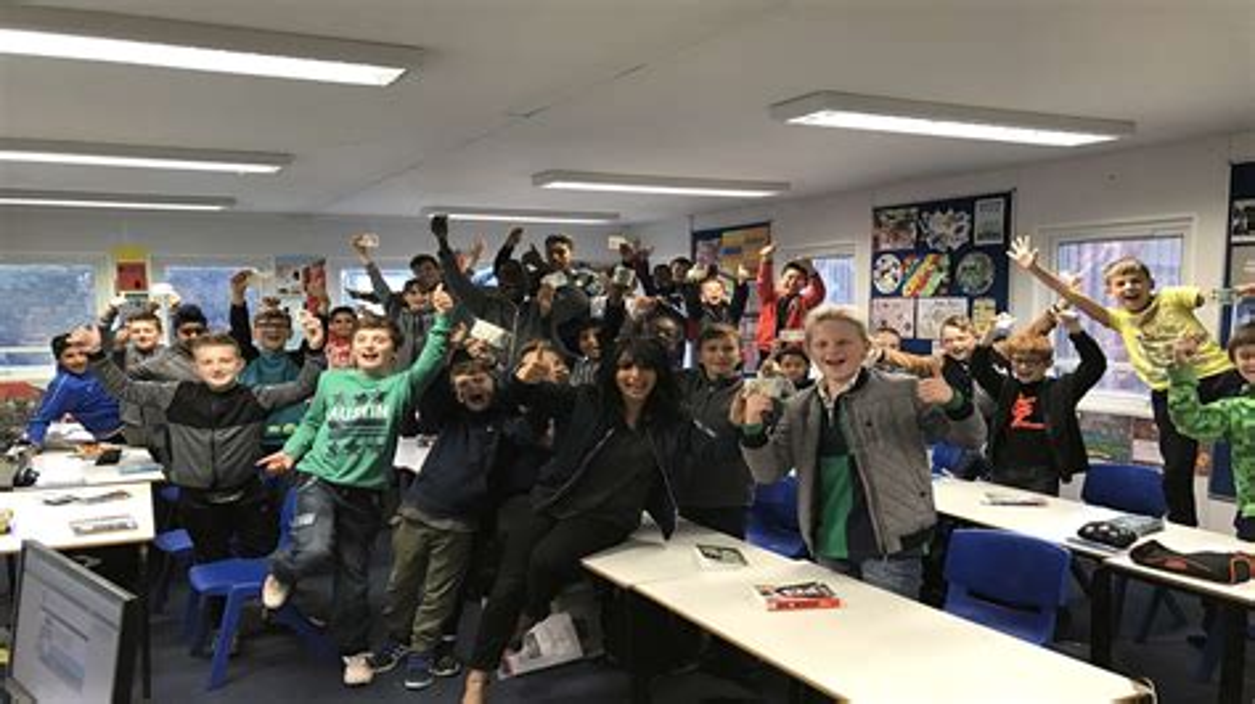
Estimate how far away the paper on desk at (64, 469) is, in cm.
430.1
